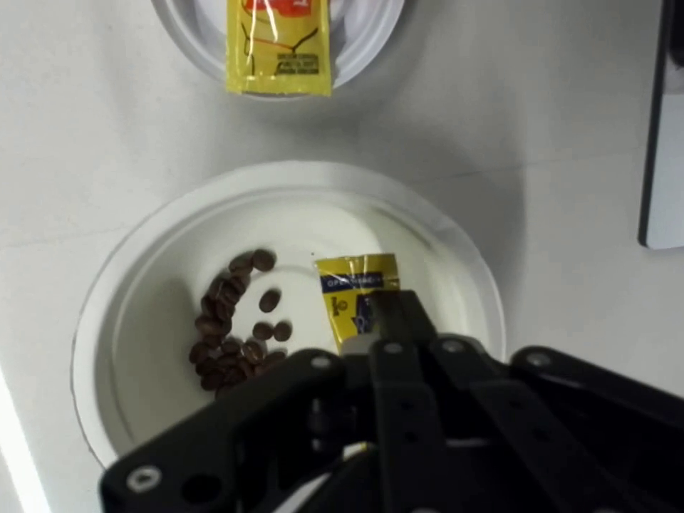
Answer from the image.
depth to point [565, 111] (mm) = 230
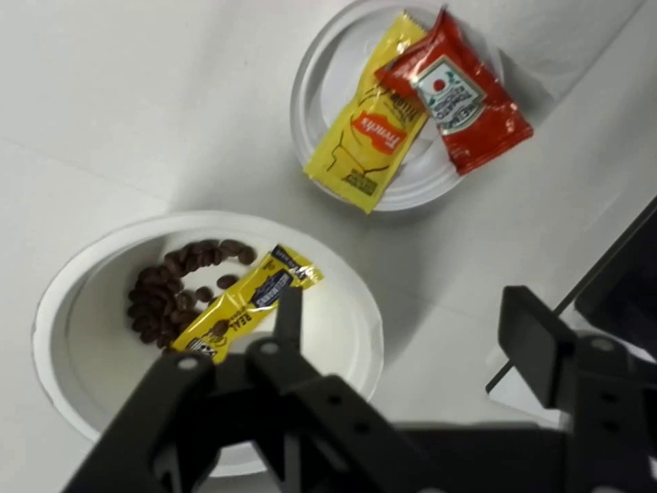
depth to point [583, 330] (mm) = 311
